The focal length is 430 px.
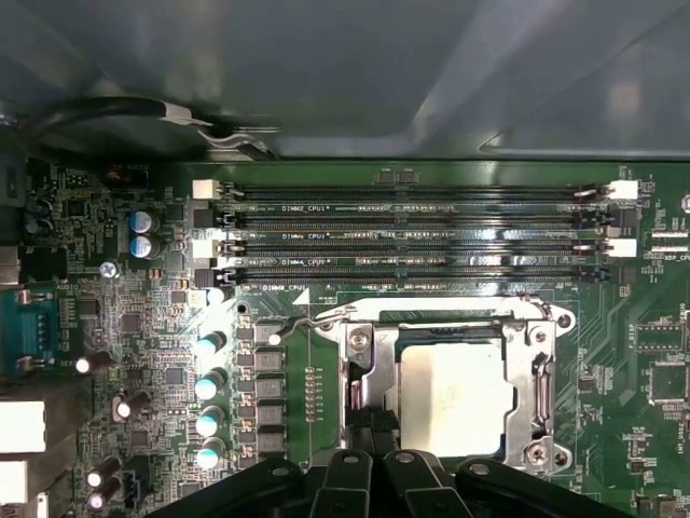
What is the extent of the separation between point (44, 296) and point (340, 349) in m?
0.12

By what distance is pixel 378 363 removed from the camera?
16.2 cm

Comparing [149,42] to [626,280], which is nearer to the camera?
[149,42]

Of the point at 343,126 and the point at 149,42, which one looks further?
the point at 343,126

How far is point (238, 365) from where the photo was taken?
167 millimetres

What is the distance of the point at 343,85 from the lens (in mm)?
105

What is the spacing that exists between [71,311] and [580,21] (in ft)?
0.60

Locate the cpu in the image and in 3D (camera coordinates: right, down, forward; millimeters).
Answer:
[453, 394], at (41, 49, 162)

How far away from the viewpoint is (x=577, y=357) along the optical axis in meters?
0.17

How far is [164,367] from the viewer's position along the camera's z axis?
166mm

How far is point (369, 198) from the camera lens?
165mm

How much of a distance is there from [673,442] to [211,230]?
20.4 centimetres

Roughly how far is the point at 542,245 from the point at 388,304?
2.57 inches

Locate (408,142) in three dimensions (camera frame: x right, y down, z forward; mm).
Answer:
(23, -44, 155)

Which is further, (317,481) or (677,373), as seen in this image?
(677,373)

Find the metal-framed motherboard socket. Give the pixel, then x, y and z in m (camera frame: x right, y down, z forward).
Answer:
(544,372), at (0.078, 0.042, 0.165)

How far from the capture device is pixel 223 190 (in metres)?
0.15

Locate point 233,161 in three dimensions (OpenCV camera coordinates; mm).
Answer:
(-43, -39, 163)

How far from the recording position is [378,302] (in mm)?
167
